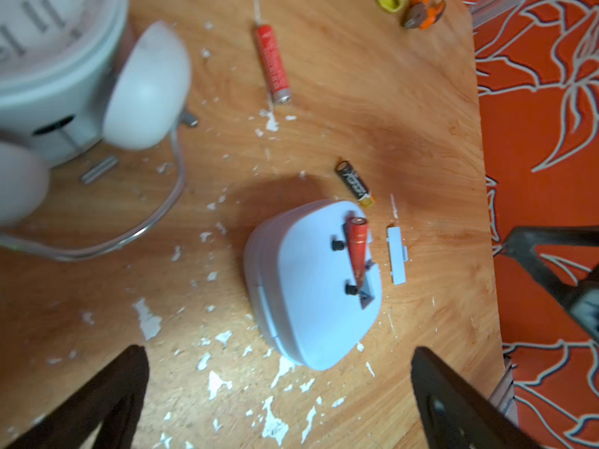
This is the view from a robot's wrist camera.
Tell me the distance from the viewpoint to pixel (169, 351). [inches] About 5.1 inches
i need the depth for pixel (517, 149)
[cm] About 56.4 centimeters
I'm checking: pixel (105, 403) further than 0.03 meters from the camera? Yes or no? Yes
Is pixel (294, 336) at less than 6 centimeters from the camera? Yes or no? No
